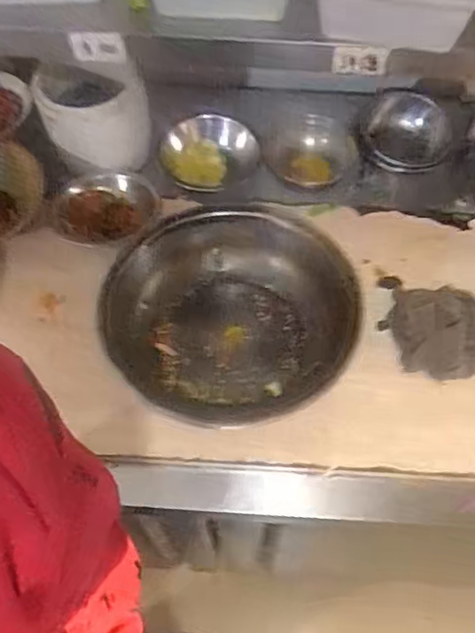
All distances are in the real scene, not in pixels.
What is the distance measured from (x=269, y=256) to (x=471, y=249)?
330mm

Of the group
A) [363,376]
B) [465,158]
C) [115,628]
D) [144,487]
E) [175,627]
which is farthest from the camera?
[175,627]

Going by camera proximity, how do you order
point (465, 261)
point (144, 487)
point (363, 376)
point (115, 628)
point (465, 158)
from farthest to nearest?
point (465, 158) > point (465, 261) > point (363, 376) > point (144, 487) > point (115, 628)

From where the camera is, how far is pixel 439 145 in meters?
1.04

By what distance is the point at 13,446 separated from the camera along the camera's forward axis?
0.785 feet

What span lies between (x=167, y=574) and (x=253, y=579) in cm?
23.4

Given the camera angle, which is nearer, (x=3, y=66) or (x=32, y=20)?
(x=32, y=20)

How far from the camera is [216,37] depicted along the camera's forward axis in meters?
0.78

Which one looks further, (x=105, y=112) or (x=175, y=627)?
(x=175, y=627)

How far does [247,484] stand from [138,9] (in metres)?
0.62

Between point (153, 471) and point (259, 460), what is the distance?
0.14 m

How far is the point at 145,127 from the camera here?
1021mm

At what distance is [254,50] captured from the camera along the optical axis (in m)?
0.78

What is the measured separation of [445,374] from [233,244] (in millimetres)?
366

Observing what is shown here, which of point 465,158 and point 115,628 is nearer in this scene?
point 115,628

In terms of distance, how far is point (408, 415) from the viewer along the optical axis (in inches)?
31.25

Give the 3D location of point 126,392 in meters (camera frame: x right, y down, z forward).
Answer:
(-0.156, 0.108, 0.825)

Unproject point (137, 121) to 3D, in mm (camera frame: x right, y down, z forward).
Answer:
(-163, -318, 1010)

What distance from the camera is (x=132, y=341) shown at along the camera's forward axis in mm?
845

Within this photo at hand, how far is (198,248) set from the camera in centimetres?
90.6

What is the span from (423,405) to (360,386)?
0.09 meters

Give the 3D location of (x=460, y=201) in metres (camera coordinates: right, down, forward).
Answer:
(0.383, -0.196, 1.019)

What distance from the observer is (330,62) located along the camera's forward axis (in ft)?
2.61
